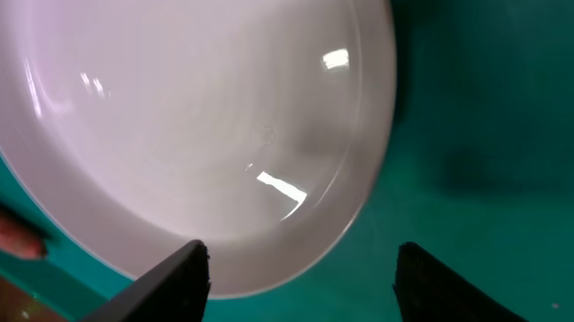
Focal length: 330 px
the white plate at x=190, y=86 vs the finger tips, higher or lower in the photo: higher
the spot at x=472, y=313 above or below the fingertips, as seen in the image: below
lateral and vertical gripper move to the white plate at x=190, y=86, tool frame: left: 5 centimetres, up: 4 centimetres
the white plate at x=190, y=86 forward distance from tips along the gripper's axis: 6 centimetres
